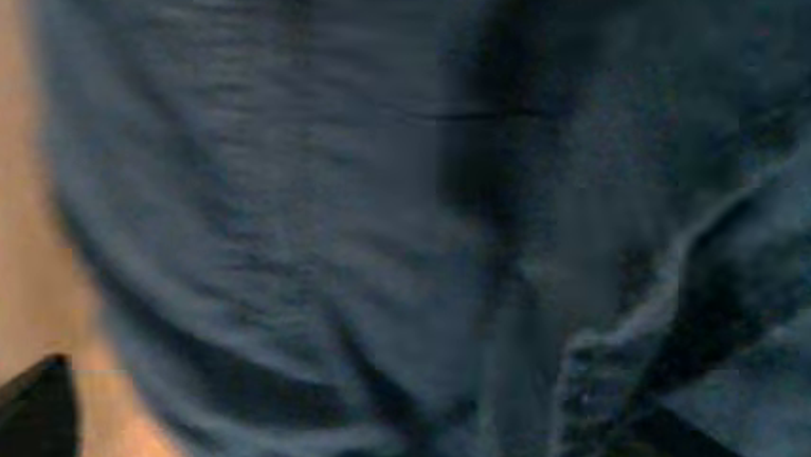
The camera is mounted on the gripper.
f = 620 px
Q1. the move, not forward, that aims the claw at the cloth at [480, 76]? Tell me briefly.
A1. Approximately 44 mm right and 21 mm up.

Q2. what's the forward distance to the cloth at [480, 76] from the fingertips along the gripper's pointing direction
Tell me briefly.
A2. 86 mm or so.

